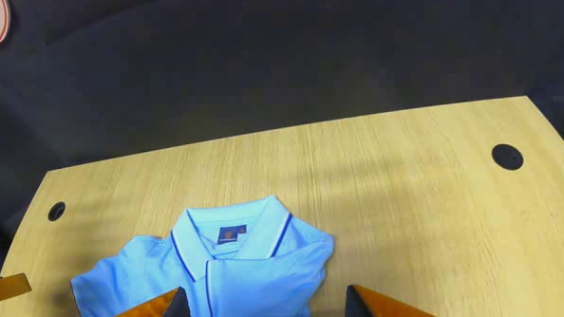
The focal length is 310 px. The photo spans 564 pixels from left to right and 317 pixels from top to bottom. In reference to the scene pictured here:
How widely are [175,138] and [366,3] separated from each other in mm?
419

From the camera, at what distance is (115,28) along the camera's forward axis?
32.7 cm

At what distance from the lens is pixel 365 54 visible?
395mm

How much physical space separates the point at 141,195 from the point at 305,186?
28.7cm

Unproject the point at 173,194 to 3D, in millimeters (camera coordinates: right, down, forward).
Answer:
(-180, 67, 480)

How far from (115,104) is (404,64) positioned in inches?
18.53

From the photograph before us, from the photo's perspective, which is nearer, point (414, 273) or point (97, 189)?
point (414, 273)

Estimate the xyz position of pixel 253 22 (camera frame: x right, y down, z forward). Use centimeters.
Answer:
(-3.2, -19.2, 34.4)

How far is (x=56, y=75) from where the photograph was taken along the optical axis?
38.3 cm

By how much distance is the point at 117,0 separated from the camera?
11.38 inches

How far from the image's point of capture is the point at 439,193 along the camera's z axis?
36.9cm

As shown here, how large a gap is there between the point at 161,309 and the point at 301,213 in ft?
0.979

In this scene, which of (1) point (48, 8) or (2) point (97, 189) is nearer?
(1) point (48, 8)

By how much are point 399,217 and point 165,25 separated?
15.94 inches

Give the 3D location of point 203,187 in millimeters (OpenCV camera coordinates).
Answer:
(-125, 53, 477)

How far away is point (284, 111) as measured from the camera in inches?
19.68

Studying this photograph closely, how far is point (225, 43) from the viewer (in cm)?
37.1

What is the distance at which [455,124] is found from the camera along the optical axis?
17.72 inches

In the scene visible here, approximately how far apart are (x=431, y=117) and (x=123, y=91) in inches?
20.19

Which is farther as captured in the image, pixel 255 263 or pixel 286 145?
pixel 286 145

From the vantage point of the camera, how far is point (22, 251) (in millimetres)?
437
